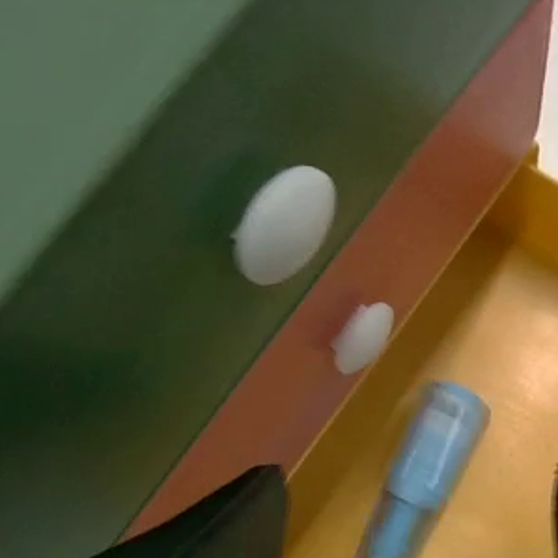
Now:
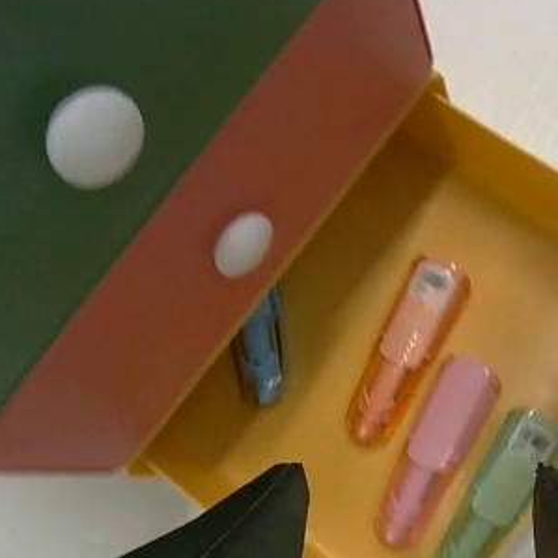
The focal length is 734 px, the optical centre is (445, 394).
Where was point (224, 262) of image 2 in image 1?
[345, 356]
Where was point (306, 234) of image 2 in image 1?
[402, 319]
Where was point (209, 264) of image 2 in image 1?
[323, 360]
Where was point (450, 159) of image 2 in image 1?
[515, 232]
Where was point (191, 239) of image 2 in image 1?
[317, 335]
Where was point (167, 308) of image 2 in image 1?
[276, 414]
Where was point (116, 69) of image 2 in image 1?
[311, 145]
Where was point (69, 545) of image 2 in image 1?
out of view
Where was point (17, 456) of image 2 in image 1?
out of view
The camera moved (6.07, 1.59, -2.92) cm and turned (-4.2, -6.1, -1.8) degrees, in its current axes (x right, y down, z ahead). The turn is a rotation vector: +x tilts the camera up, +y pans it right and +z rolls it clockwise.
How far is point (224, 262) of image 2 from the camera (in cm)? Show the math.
Match in image 1: (345, 356)
Lens distortion: small
With the camera's turn undone = (345, 356) rotated by (4.2, 6.1, 1.8) degrees = (425, 300)
Disparity in x = 425 - 224 = 201 px
Pixels from centre = 425 - 445 = -20 px
Depth = (focal length * move right - pixels from centre * move ahead) / disparity = (734 * 6.07 - (-20) * (-2.92)) / 201 = (4455.38 - 58.4) / 201 = 4396.98 / 201 = 21.9 cm
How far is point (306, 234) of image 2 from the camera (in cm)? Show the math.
Match in image 1: (402, 319)
Lens distortion: small
With the camera's turn undone = (402, 319) rotated by (4.2, 6.1, 1.8) degrees = (483, 264)
Disparity in x = 483 - 306 = 177 px
Pixels from centre = 483 - 445 = 38 px
Depth = (focal length * move right - pixels from centre * move ahead) / disparity = (734 * 6.07 - 38 * (-2.92)) / 177 = (4455.38 - (-110.96)) / 177 = 4566.34 / 177 = 25.8 cm
